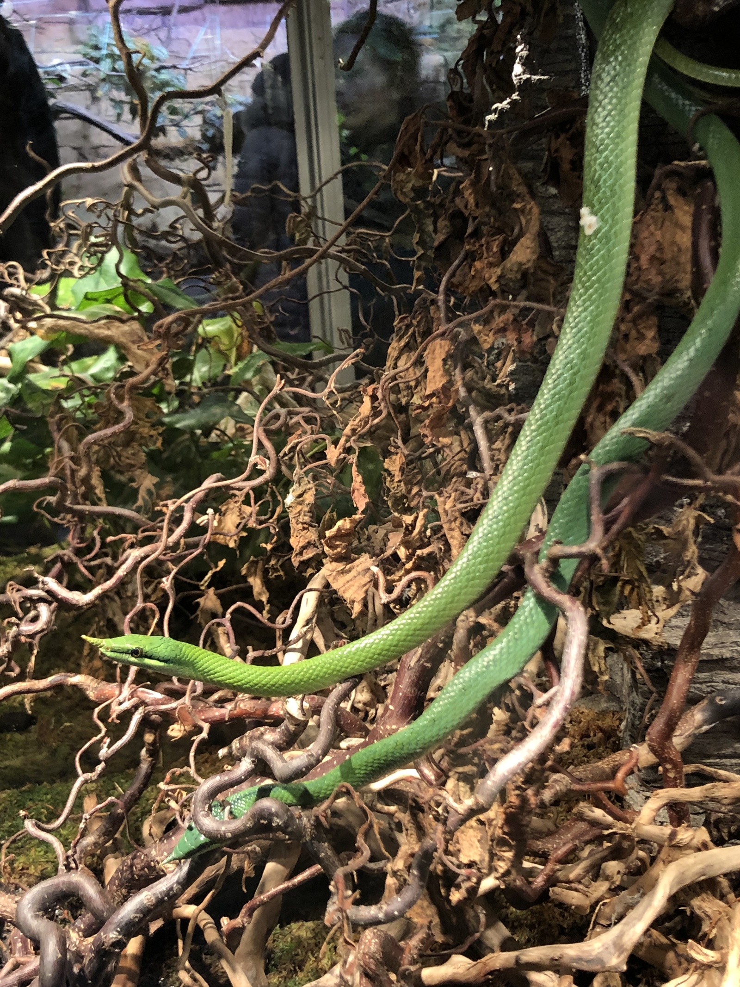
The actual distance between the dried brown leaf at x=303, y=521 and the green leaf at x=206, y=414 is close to 16.5 centimetres.
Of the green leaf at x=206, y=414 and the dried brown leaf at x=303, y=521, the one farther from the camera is the green leaf.
